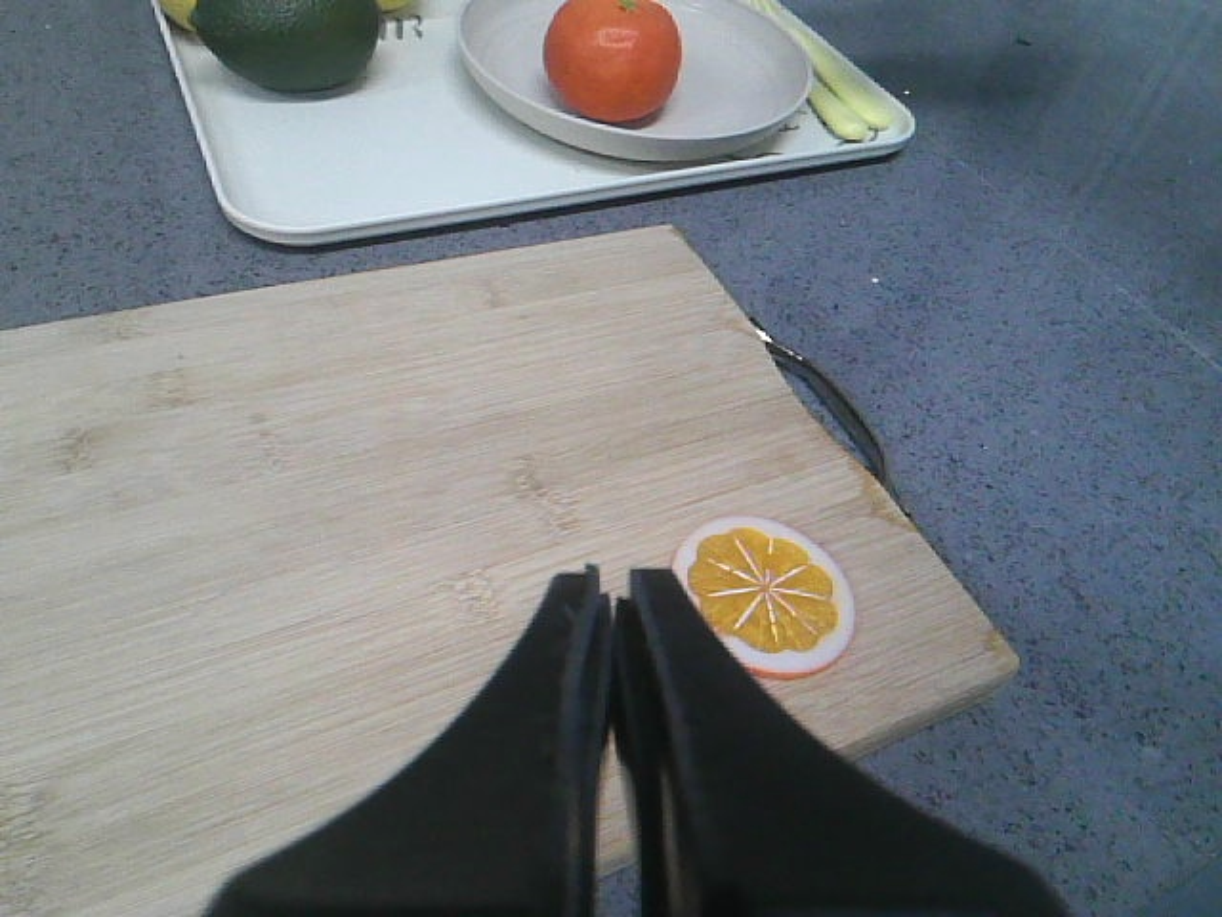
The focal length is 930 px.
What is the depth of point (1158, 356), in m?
0.432
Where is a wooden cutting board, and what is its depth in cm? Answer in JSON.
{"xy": [294, 507], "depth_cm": 29.7}
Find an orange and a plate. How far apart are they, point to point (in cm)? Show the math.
Orange: pixel (613, 52), depth ≈ 46.0 cm
Plate: pixel (745, 75), depth ≈ 56.8 cm
Difference in the image plane ≈ 8.4 cm
Depth difference = 56.8 − 46.0 = 10.8 cm
Distance = √(difference in the image plane² + depth difference²) = √(8.4² + 10.8²) = 13.7 cm
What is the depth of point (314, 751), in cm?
24.7
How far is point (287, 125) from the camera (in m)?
0.464
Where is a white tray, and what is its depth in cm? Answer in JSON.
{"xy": [405, 151], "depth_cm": 46.2}
